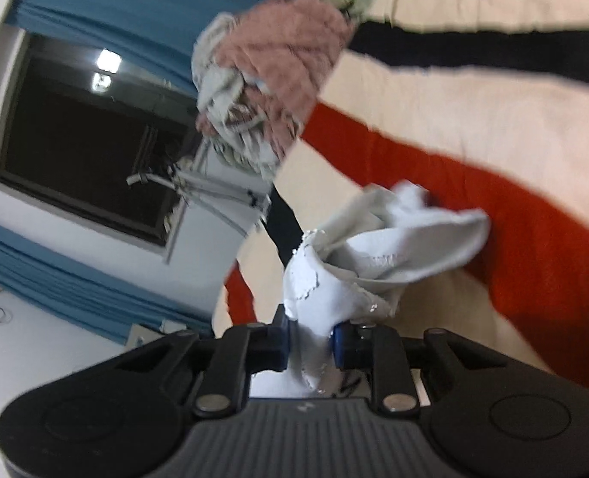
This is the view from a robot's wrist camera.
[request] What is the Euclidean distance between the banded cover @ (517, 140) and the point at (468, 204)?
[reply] Around 0.071 m
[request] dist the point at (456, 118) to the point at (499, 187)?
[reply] Around 0.120 m
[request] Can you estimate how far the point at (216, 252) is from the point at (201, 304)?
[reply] Around 0.417 m
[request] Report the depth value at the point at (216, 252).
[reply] Around 1.957 m
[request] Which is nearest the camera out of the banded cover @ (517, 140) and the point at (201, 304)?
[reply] The banded cover @ (517, 140)
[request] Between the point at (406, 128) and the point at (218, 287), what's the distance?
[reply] Around 1.866 m
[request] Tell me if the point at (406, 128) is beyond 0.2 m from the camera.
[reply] Yes
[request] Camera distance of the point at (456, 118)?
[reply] Around 0.291 m
